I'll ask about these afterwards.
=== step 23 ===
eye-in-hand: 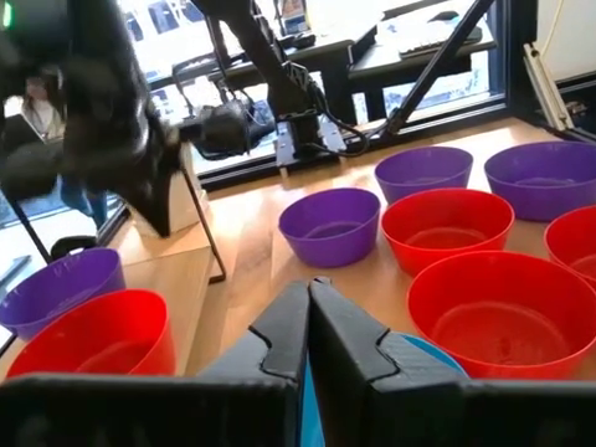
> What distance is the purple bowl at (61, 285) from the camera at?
422 mm
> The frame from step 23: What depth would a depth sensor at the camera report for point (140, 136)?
272 mm
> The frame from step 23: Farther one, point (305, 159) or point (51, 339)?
Point (305, 159)
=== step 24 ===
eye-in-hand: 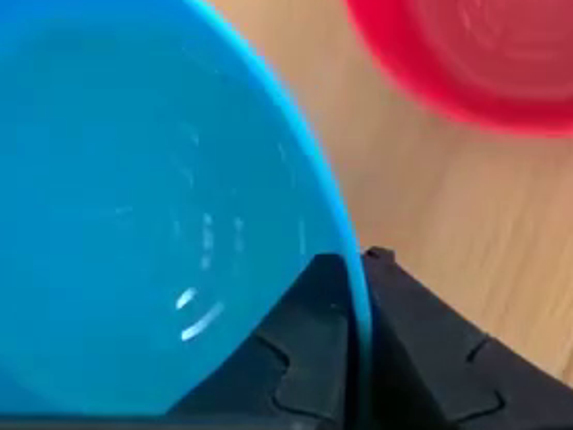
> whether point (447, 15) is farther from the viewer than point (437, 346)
Yes
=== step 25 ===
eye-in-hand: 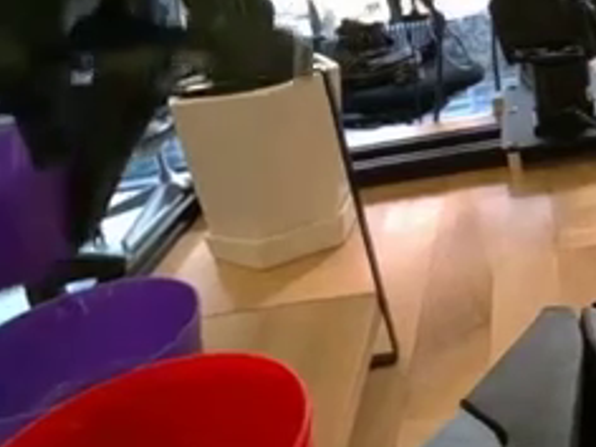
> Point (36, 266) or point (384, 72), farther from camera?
Point (384, 72)
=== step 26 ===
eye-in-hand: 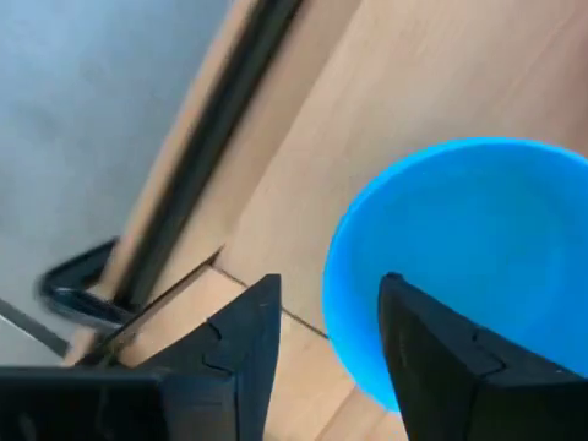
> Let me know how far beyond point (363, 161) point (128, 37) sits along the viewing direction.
875 mm
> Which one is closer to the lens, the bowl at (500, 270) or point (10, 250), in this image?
The bowl at (500, 270)
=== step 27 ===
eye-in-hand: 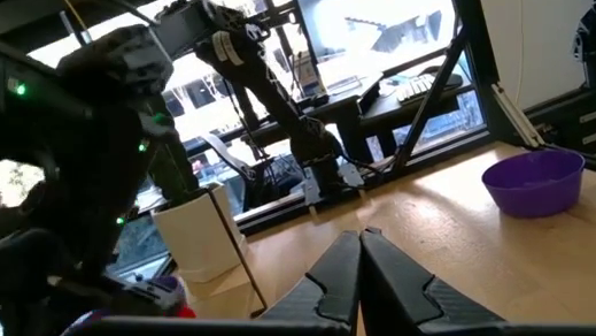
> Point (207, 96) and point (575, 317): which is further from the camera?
Point (207, 96)
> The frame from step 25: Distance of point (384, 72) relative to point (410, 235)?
2270 mm
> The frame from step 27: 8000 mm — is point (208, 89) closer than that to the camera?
Yes
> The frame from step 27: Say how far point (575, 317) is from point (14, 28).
3495 mm
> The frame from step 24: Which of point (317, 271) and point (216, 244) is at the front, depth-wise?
Point (317, 271)
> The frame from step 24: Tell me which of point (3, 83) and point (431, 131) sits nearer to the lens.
Point (3, 83)
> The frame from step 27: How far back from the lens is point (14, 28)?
2763 mm
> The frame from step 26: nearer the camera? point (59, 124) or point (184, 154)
Point (184, 154)
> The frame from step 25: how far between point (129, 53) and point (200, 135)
276 mm
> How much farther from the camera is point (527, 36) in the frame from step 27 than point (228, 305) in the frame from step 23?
2057 mm
